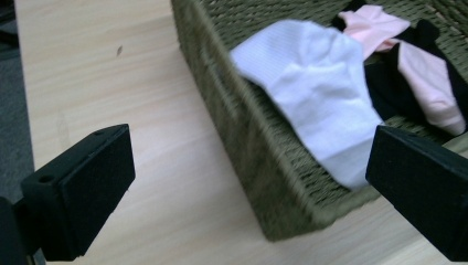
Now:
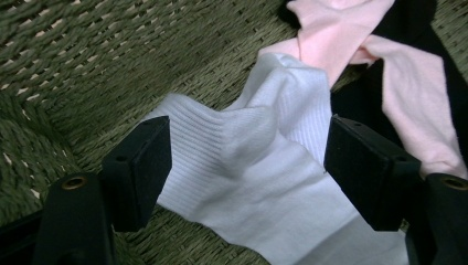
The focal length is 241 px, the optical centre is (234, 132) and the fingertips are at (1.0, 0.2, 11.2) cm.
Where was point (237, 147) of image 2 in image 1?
[308, 45]
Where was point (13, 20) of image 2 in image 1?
out of view
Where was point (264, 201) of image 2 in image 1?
[316, 92]
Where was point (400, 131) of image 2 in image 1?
[409, 80]
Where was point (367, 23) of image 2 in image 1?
[390, 31]
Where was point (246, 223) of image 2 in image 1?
[303, 107]
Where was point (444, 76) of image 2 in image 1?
[446, 70]
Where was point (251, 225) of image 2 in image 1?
[305, 110]
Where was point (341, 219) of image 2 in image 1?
[367, 131]
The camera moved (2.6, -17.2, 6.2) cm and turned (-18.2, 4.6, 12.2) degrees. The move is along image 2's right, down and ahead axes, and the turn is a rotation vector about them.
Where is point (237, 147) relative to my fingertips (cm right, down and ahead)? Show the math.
In image 1: (308, 45)
Lens distortion: small
With the camera's turn undone = (308, 45) rotated by (18.2, -4.6, -12.2) degrees = (267, -68)
Shift in y = -68 - 147 = -215 px
Pixels from centre = -68 - 132 = -200 px
Depth = (focal length * move down - pixels from centre * move ahead) / shift = (241 * (-17.2) - (-200) * 6.2) / (-215) = (-4145.2 - (-1240)) / (-215) = -2905.2 / (-215) = 13.5 cm
Right of the camera = (x - centre x) * depth / focal length = (237 - 234) * 13.5 / 241 = 0.2 cm
Down from the camera = (y - centre y) * depth / focal length = (147 - 132) * 13.5 / 241 = 0.8 cm
From the fingertips = (right, down, depth) - fingertips = (0.2, 0.8, 13.5) - (1.0, 0.2, 11.2) = (-0.8, 0.6, 2.3) cm
Between the fingers? no
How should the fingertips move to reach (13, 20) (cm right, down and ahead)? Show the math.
In image 1: out of view, so can't triangulate
Depth: about 12.0 cm
Right of the camera = (x - centre x) * depth / focal length = (13 - 234) * 12.0 / 241 = -11.0 cm
Down from the camera = (y - centre y) * depth / focal length = (20 - 132) * 12.0 / 241 = -5.6 cm
From the fingertips = (right, down, depth) - fingertips = (-11.0, -5.6, 12.0) - (1.0, 0.2, 11.2) = (-12.0, -5.8, 0.8) cm
Between the fingers? no
